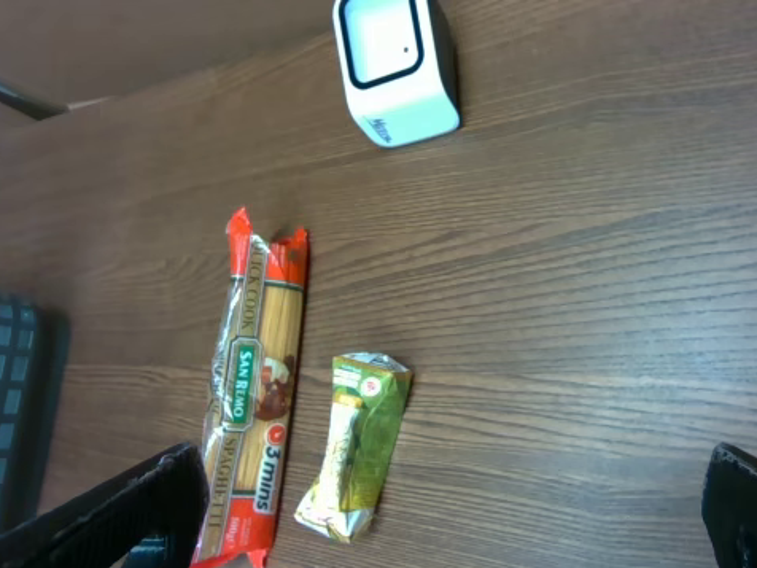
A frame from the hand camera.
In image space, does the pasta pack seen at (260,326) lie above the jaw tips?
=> yes
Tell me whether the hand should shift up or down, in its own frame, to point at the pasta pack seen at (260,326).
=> down
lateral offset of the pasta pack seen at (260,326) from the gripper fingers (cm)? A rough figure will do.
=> left by 17 cm
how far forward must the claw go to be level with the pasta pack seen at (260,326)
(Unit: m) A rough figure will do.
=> 0.32 m
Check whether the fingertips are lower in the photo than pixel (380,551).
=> no
